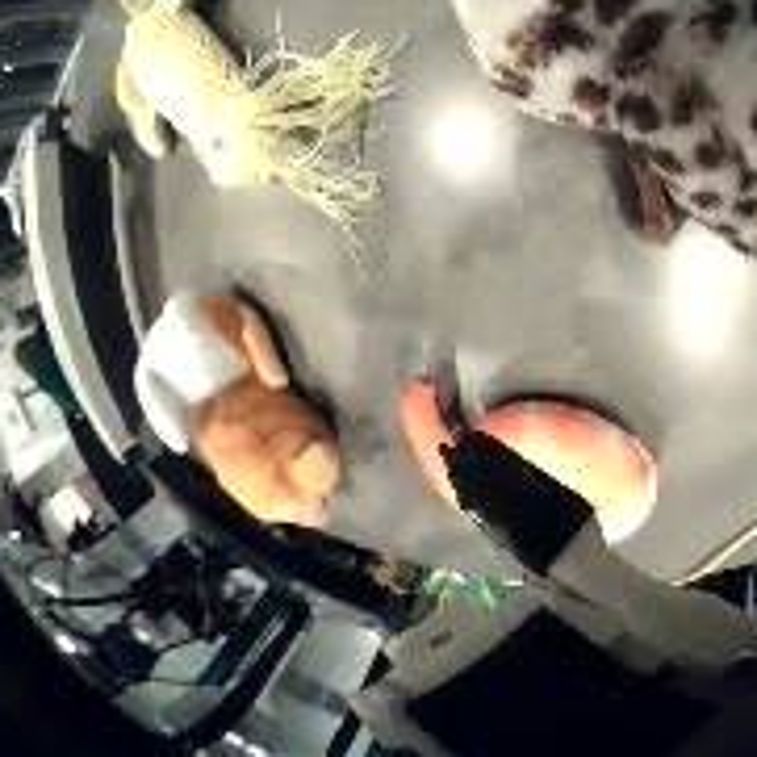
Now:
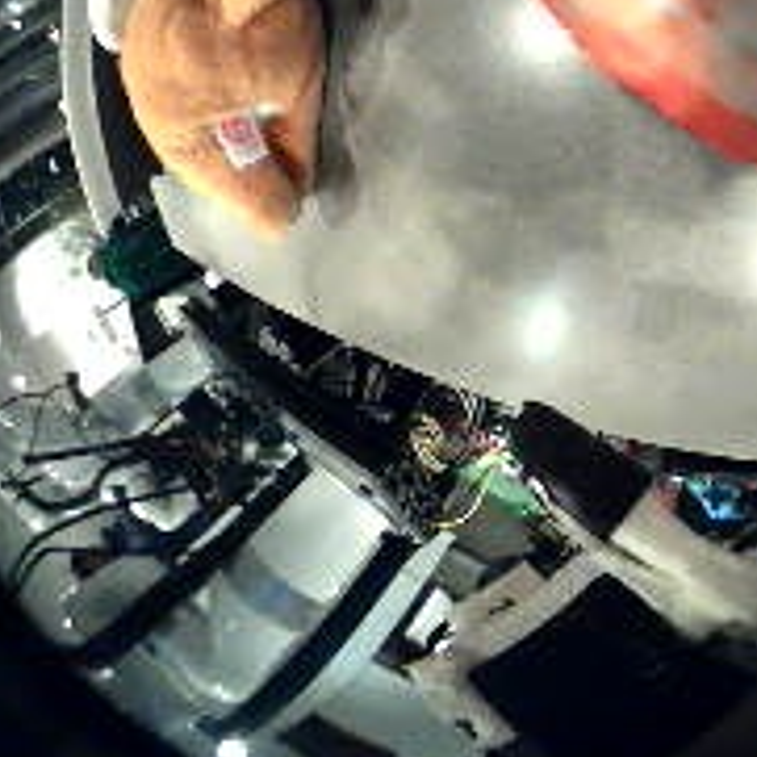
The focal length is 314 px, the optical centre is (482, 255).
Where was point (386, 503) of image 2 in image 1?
[382, 628]
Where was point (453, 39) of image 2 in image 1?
[414, 466]
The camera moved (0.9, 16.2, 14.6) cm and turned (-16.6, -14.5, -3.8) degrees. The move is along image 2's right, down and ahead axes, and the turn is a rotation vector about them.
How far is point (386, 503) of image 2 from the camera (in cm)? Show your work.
Match in image 1: (382, 628)
Lens distortion: too large to triangulate
Depth ~ 22.7 cm
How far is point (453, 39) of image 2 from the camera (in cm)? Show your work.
Match in image 1: (414, 466)
Lens distortion: too large to triangulate
Depth ~ 9.6 cm
